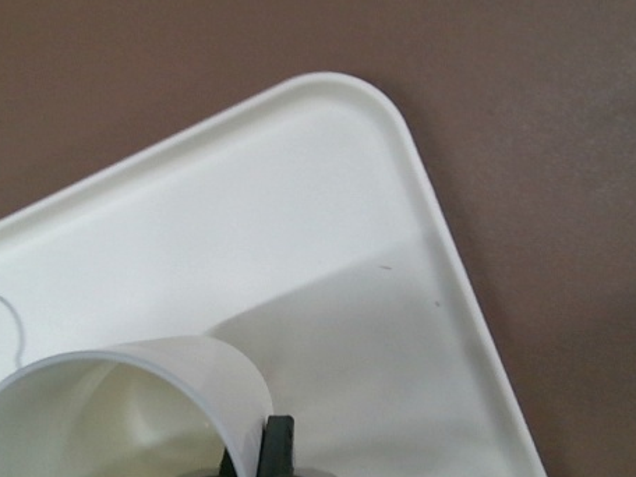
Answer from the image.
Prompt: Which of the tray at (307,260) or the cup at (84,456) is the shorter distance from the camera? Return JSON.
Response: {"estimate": "cup"}

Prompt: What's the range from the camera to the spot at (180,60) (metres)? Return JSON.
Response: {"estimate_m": 0.222}

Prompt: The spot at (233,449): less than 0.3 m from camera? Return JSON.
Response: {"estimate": true}

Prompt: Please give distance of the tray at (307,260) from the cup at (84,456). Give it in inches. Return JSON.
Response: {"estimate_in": 4.1}

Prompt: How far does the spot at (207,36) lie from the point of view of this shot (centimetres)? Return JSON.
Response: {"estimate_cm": 22.0}

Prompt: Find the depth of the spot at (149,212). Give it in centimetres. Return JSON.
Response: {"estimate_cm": 22.2}

